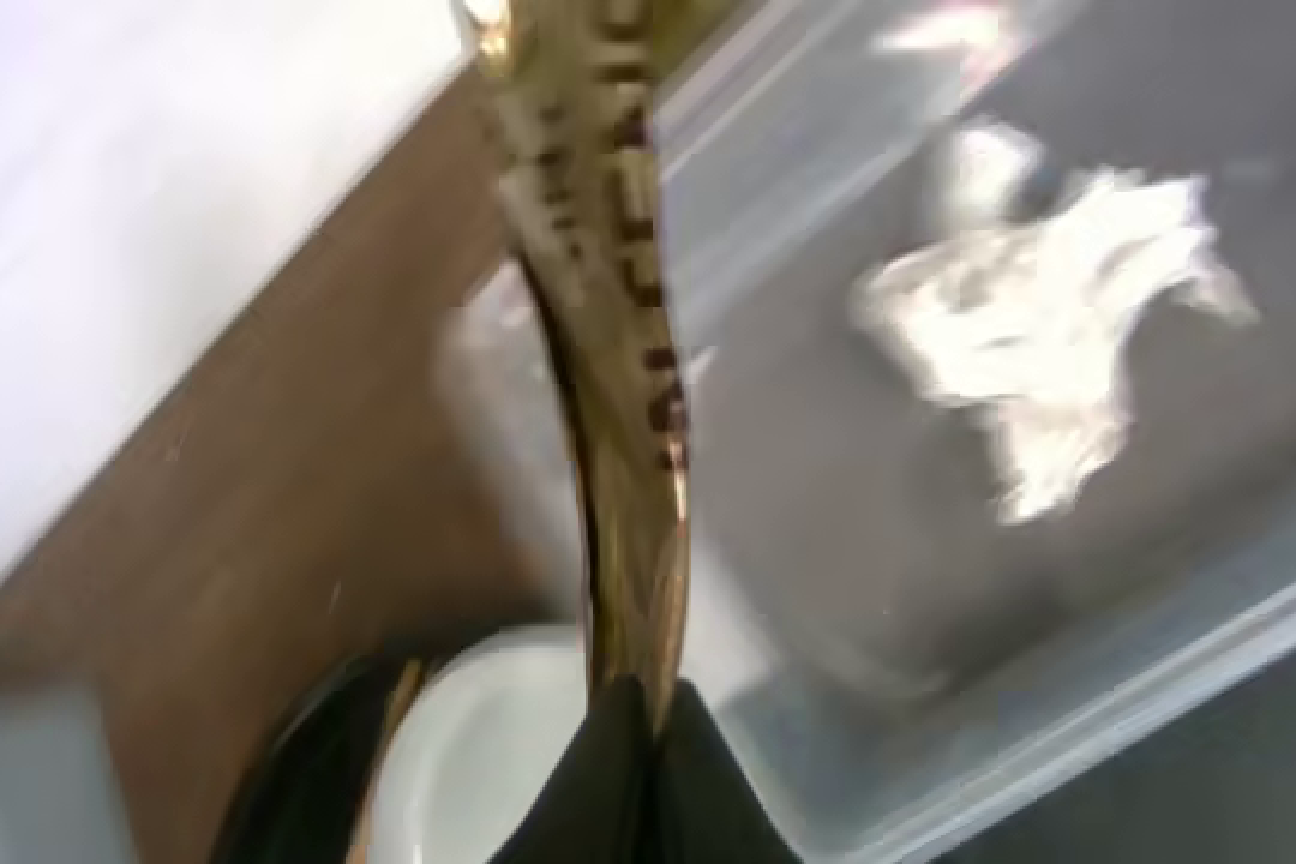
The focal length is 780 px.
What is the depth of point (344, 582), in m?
0.374
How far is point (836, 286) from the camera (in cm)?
28.7
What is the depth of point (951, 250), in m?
0.263
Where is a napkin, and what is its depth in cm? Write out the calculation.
Position in the image: (1050, 339)
Edges: (932, 400), (1151, 181)
Apparent size = √((1151 − 932)² + (400 − 181)²) = 310 px
True size ≈ 9.6 cm
Distance from the camera = focal length × true size ÷ apparent size = 780 × 9.6 ÷ 310 = 24.2 cm
